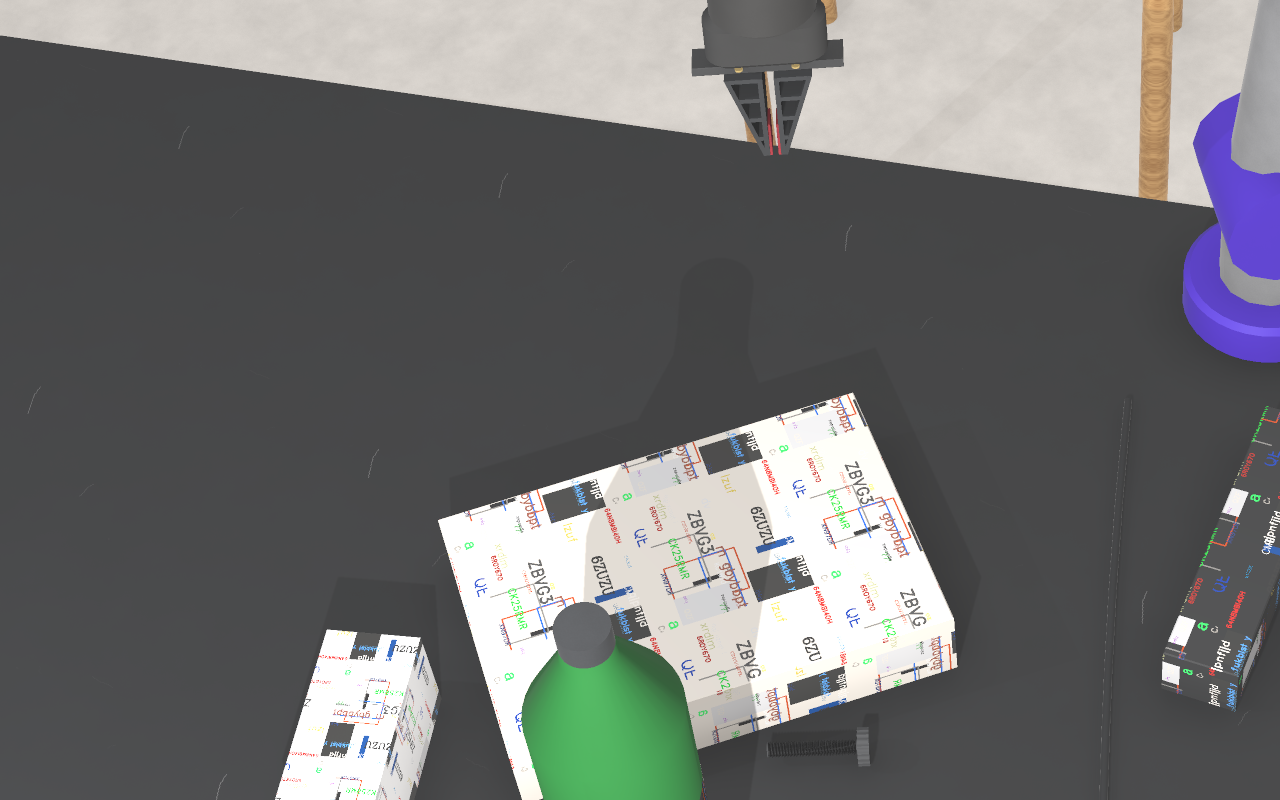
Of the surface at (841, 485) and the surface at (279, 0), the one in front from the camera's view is the surface at (841, 485).
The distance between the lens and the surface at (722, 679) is 1.63 metres.
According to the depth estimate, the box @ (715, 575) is 1.68 metres from the camera.
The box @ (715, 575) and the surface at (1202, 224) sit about 0.46 metres from each other.
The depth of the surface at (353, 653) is 1.66 metres.
